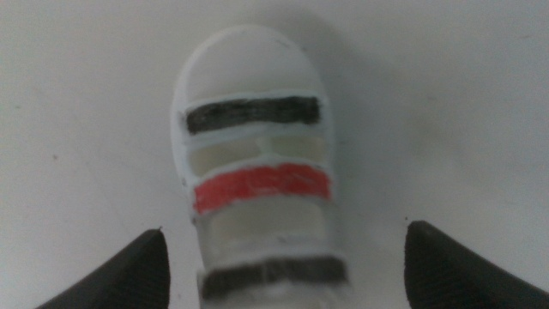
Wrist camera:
**Question:** Does the direction the gripper faces take it within 2in of the shoe at 256,154?
**Answer:** yep

